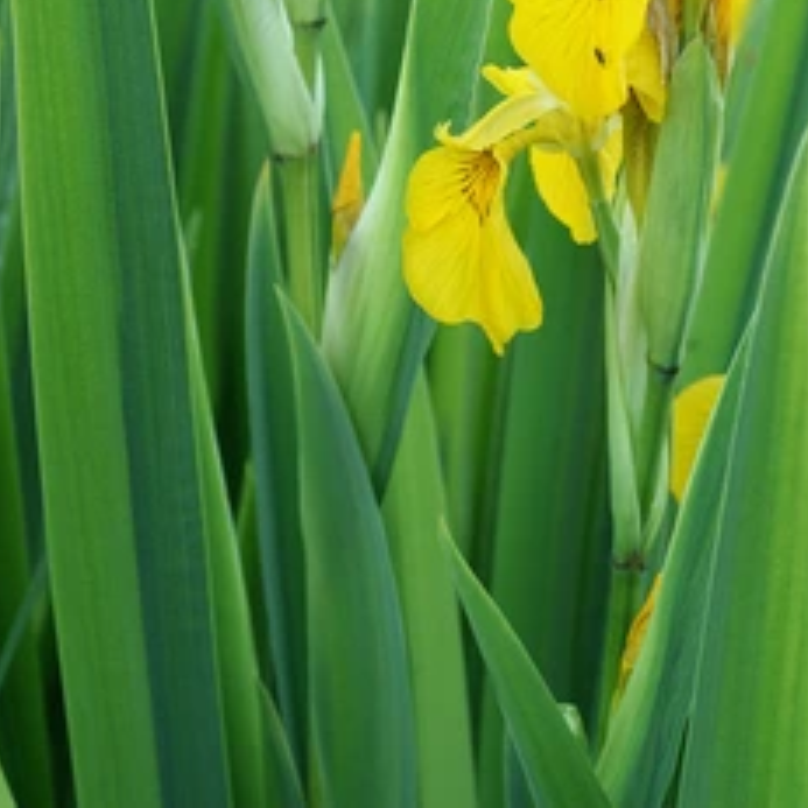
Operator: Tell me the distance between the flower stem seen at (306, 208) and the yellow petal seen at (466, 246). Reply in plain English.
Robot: The flower stem seen at (306, 208) and the yellow petal seen at (466, 246) sit about 59mm from each other.
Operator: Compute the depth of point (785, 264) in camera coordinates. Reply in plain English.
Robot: Looking through the camera, point (785, 264) is about 682mm away.
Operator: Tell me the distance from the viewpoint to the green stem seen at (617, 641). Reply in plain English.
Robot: In camera coordinates, the green stem seen at (617, 641) has a depth of 799mm.
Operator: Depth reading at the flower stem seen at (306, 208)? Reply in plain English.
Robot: The estimated depth of the flower stem seen at (306, 208) from the camera is 802mm.
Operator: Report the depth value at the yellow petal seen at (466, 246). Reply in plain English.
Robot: Relative to the camera, the yellow petal seen at (466, 246) sits at a depth of 759mm.
